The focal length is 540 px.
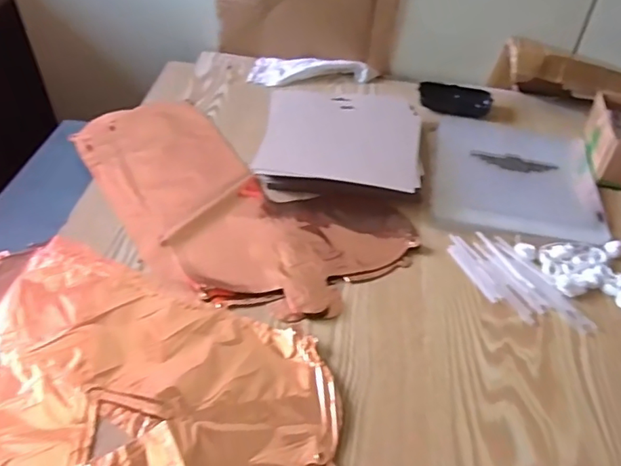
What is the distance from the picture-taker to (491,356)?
0.52 metres

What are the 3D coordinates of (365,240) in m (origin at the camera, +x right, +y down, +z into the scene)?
(0.063, 0.006, 0.602)

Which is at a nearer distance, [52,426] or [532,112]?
[52,426]

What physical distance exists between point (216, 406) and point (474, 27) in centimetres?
65.7

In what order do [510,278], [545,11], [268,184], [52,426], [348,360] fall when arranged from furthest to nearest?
[545,11], [268,184], [510,278], [348,360], [52,426]

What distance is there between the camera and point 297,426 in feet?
1.49

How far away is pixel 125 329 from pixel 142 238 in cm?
11.7

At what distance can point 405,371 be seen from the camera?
50.4 cm

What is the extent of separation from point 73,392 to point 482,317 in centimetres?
38.6

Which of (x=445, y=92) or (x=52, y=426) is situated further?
(x=445, y=92)

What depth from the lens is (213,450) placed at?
1.437 feet

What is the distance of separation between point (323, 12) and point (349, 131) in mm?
239

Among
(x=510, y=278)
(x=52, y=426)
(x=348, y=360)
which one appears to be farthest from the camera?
(x=510, y=278)

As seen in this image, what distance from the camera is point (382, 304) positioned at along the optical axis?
1.815ft

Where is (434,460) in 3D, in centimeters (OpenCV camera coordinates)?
(10.3, 18.3, 44.8)

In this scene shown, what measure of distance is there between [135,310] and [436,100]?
530 mm

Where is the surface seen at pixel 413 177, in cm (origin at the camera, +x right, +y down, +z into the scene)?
(12.4, -6.8, 62.7)

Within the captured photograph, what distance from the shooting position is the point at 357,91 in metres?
0.80

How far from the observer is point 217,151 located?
0.71 metres

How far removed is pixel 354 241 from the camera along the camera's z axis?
600 millimetres

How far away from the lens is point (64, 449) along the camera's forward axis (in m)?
0.44

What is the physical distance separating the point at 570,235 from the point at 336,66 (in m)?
0.44

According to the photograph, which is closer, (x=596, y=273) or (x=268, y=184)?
(x=596, y=273)
